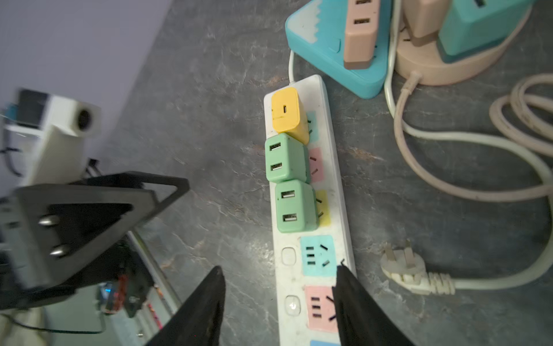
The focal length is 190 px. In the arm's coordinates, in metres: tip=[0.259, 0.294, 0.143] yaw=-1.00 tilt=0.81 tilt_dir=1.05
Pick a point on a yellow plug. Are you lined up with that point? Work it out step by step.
Yellow plug: at (289, 113)
Spot straight below the gripper: (324, 252)
Gap right in the picture: about -0.018 m
Gap up in the picture: about 0.118 m
Picture right, in the arm's axes = (cos(yaw), sin(yaw)) = (cos(-1.00), sin(-1.00)) = (0.540, -0.841)
Picture up, in the arm's axes = (-sin(yaw), cos(yaw)) = (0.841, 0.540)
Move = gap right * picture right + gap up * picture up = -0.018 * (0.540, -0.841) + 0.118 * (0.841, 0.540) = (0.090, 0.079) m
New position = tip + move = (0.259, 0.294) + (0.090, 0.079) = (0.349, 0.373) m
Distance to move = sqrt(0.090^2 + 0.079^2) = 0.120 m
Lined up (within 0.02 m)? 0.120 >= 0.02, so no
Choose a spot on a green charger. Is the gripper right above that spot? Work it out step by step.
Green charger: at (287, 163)
Spot straight below the gripper: (324, 252)
Gap right in the picture: about -0.018 m
Gap up in the picture: about 0.071 m
Picture right, in the arm's axes = (cos(yaw), sin(yaw)) = (cos(-1.00), sin(-1.00)) = (0.540, -0.841)
Picture up, in the arm's axes = (-sin(yaw), cos(yaw)) = (0.841, 0.540)
Move = gap right * picture right + gap up * picture up = -0.018 * (0.540, -0.841) + 0.071 * (0.841, 0.540) = (0.050, 0.053) m
New position = tip + move = (0.259, 0.294) + (0.050, 0.053) = (0.309, 0.347) m
Distance to move = sqrt(0.050^2 + 0.053^2) = 0.073 m
Lined up (within 0.02 m)? 0.073 >= 0.02, so no
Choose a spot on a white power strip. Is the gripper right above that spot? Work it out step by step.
White power strip: at (306, 261)
Spot straight below the gripper: (324, 252)
Gap right in the picture: about -0.019 m
Gap up in the picture: about -0.009 m
Picture right, in the arm's axes = (cos(yaw), sin(yaw)) = (cos(-1.00), sin(-1.00)) = (0.540, -0.841)
Picture up, in the arm's axes = (-sin(yaw), cos(yaw)) = (0.841, 0.540)
Move = gap right * picture right + gap up * picture up = -0.019 * (0.540, -0.841) + (-0.009) * (0.841, 0.540) = (-0.018, 0.011) m
New position = tip + move = (0.259, 0.294) + (-0.018, 0.011) = (0.241, 0.305) m
Distance to move = sqrt((-0.018)^2 + 0.011^2) = 0.021 m
Lined up (within 0.02 m)? 0.021 >= 0.02, so no
